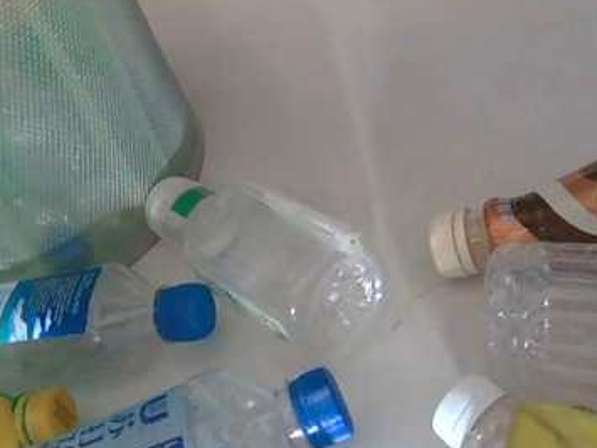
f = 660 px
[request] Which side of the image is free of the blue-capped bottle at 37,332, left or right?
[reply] Right
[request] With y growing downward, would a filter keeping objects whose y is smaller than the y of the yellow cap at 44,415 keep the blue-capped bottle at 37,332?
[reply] Yes
